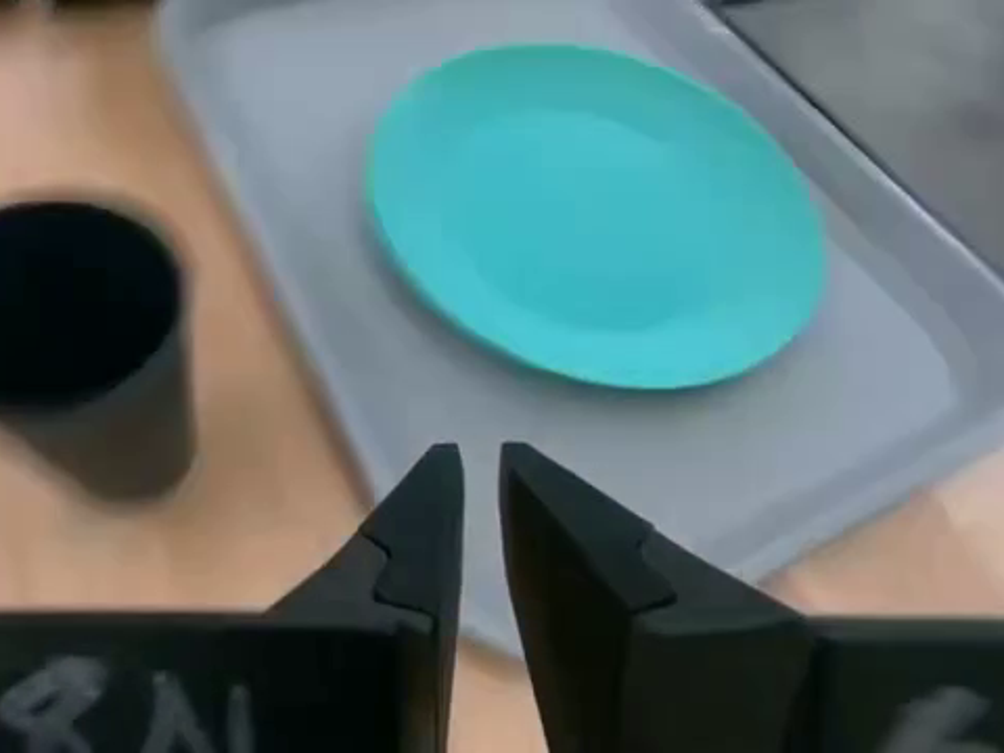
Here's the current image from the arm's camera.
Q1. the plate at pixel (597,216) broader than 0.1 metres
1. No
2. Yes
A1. 2. Yes

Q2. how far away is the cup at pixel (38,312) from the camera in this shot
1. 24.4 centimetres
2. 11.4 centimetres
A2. 1. 24.4 centimetres

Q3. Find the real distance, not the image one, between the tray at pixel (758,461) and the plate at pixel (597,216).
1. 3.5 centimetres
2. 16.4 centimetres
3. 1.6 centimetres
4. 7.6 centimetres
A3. 2. 16.4 centimetres

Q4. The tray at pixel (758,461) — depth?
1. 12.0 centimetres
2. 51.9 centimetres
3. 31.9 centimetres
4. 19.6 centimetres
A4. 3. 31.9 centimetres

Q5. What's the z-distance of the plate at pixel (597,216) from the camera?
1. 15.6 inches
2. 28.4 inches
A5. 1. 15.6 inches

